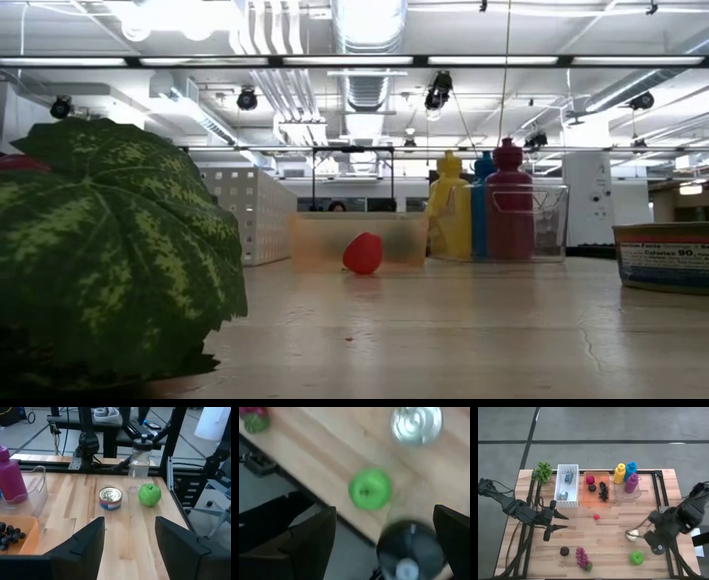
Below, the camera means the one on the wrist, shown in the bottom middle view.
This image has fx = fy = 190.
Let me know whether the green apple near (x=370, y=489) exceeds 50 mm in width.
yes

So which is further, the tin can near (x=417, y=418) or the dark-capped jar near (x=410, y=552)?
The tin can is the more distant one.

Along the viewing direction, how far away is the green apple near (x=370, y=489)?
Depth: 320 mm.

